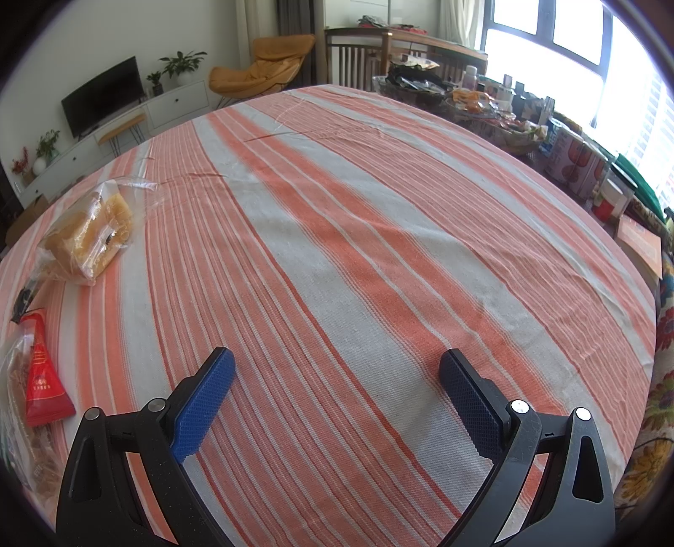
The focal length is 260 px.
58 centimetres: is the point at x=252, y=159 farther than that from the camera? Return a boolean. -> false
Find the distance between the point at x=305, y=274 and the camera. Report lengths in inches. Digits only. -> 5.7
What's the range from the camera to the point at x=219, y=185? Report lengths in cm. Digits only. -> 20.6
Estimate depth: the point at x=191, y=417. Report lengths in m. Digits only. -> 0.066
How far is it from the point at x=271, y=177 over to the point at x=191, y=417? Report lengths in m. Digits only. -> 0.194
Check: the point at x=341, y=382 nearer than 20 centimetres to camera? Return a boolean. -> true
